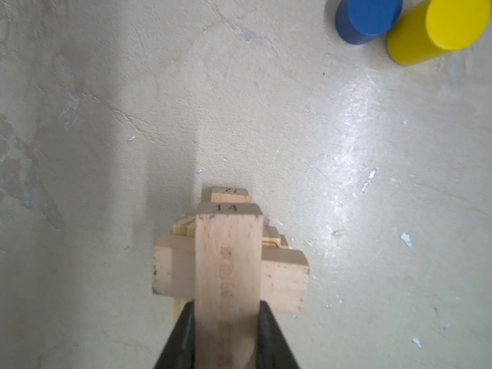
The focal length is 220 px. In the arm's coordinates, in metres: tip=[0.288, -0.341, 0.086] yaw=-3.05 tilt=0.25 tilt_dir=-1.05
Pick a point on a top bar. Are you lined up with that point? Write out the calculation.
Top bar: pixel (227, 265)
Going straight down, the gripper lands at: (224, 293)
Gap right in the picture ~ 0.002 m
Gap up in the picture ~ 0.019 m
Picture right, in the arm's axes = (cos(yaw), sin(yaw)) = (cos(-3.05), sin(-3.05)) = (-0.996, -0.091)
Picture up, in the arm's axes = (-sin(yaw), cos(yaw)) = (0.091, -0.996)
Move = gap right * picture right + gap up * picture up = 0.002 * (-0.996, -0.091) + 0.019 * (0.091, -0.996) = (0.000, -0.019) m
Goal = tip + move = (0.288, -0.341) + (0.000, -0.019) = (0.288, -0.360) m
Length of the move = sqrt(0.000**2 + (-0.019)**2) = 0.019 m
Lined up (within 0.02 m)? 0.019 < 0.02, so yes
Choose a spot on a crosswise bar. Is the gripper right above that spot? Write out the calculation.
Crosswise bar: pixel (283, 275)
Going straight down, the gripper lands at: (224, 293)
Gap right in the picture ~ 0.026 m
Gap up in the picture ~ -0.001 m
Picture right, in the arm's axes = (cos(yaw), sin(yaw)) = (cos(-3.05), sin(-3.05)) = (-0.996, -0.091)
Picture up, in the arm's axes = (-sin(yaw), cos(yaw)) = (0.091, -0.996)
Move = gap right * picture right + gap up * picture up = 0.026 * (-0.996, -0.091) + (-0.001) * (0.091, -0.996) = (-0.026, -0.001) m
Goal = tip + move = (0.288, -0.341) + (-0.026, -0.001) = (0.262, -0.342) m
Length of the move = sqrt((-0.026)**2 + (-0.001)**2) = 0.026 m
Lined up (within 0.02 m)? 0.026 >= 0.02, so no
